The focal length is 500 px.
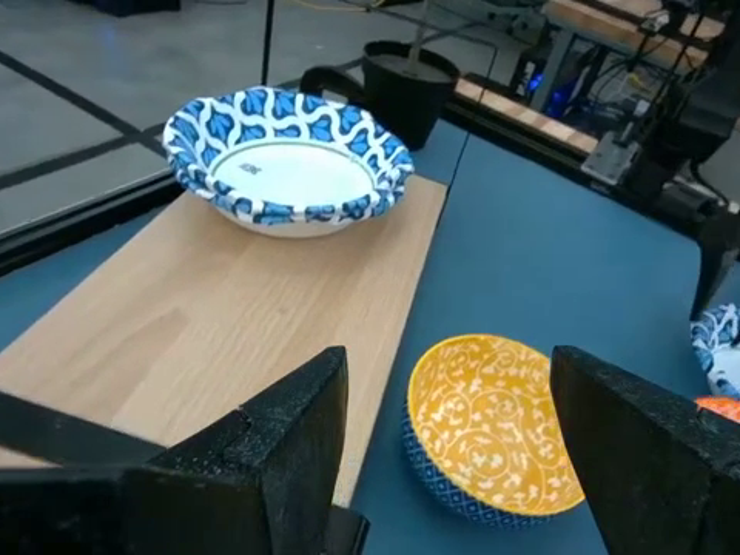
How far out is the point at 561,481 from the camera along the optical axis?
0.296 meters

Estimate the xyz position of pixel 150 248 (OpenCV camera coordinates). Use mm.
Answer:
(-151, -20, 354)

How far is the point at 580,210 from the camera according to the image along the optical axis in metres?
0.645

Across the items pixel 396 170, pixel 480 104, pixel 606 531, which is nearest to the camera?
pixel 606 531

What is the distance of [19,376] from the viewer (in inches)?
10.45

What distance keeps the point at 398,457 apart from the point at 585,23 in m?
2.320

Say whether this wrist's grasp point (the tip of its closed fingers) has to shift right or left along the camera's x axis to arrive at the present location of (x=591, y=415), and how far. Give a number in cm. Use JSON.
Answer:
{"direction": "right", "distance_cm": 2.1}

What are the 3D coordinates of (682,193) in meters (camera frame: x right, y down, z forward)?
(0.446, -0.120, 0.681)

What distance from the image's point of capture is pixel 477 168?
668 mm

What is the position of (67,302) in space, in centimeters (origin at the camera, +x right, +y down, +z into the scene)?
(-17.8, 1.5, 30.6)

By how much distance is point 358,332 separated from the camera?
33.4 centimetres

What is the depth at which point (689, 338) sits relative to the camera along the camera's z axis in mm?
486

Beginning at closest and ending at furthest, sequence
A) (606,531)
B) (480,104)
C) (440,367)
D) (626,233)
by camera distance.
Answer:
(606,531) < (440,367) < (626,233) < (480,104)

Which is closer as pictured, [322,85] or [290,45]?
[322,85]

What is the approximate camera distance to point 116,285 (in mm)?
323

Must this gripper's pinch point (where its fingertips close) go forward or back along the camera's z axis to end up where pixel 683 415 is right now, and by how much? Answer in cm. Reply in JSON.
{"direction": "back", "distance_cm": 3.9}

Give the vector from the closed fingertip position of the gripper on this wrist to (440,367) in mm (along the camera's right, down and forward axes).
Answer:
(29, 39, 220)

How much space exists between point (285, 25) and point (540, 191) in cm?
345.7

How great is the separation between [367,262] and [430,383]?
111 mm

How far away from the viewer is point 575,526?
0.311m

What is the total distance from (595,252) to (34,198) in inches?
69.72

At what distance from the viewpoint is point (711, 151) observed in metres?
0.582

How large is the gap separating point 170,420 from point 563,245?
46.1 centimetres

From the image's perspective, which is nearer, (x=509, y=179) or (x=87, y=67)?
(x=509, y=179)

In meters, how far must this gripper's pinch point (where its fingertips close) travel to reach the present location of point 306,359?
0.211

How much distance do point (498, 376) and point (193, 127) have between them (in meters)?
0.295

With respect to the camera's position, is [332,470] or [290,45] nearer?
[332,470]
